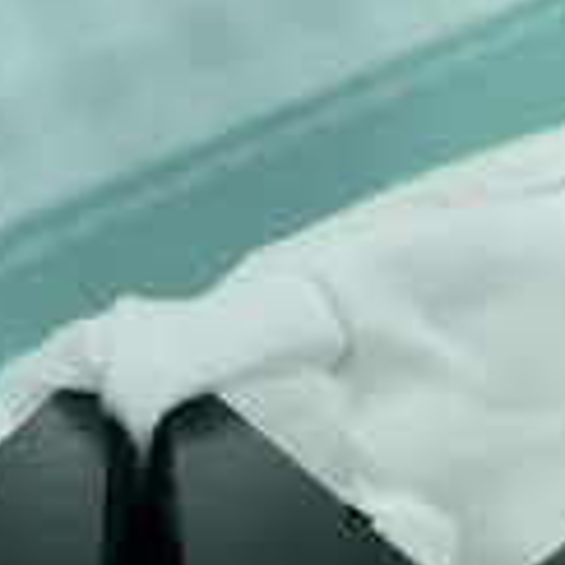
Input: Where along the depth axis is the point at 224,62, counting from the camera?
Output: 670 millimeters
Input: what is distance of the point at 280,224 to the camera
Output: 651 millimeters
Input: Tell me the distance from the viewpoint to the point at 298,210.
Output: 657 millimeters
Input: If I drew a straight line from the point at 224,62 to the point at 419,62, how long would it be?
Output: 127 millimeters
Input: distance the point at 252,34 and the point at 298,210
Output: 116 millimeters
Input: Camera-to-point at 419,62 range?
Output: 709 millimeters
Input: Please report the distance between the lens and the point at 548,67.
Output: 736 millimeters
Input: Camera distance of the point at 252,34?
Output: 681 millimeters
